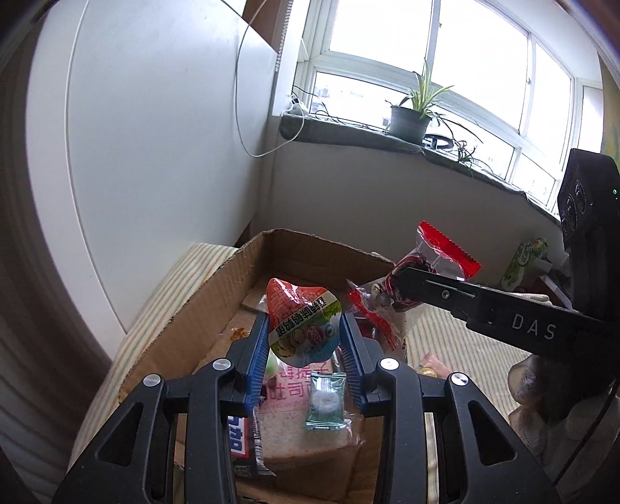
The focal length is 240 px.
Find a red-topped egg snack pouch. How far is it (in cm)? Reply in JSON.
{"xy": [302, 326], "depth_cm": 11.1}
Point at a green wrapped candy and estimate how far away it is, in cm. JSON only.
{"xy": [326, 399], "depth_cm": 13.8}
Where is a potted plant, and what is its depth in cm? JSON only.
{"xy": [413, 116], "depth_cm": 62.0}
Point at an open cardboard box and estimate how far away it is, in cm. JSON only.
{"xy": [217, 295], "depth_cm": 21.1}
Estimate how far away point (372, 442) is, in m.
0.130
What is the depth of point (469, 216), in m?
0.705
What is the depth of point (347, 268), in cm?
29.2
